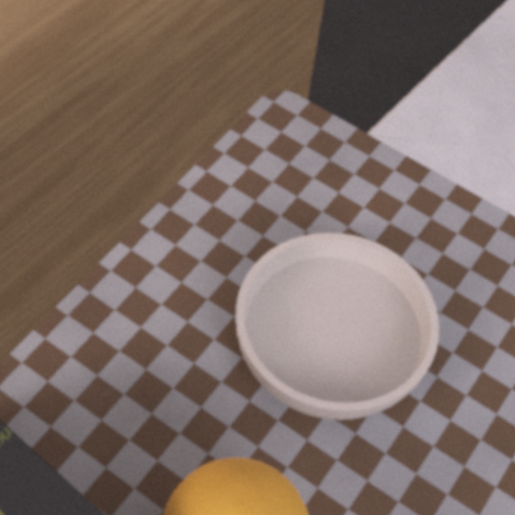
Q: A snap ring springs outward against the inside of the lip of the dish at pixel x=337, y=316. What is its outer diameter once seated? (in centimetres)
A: 9.9 centimetres
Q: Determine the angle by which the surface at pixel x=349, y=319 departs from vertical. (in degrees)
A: 90°
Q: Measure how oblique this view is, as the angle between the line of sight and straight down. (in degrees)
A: 34°
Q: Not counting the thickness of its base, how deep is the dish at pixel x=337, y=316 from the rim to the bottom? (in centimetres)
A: 1.5 centimetres
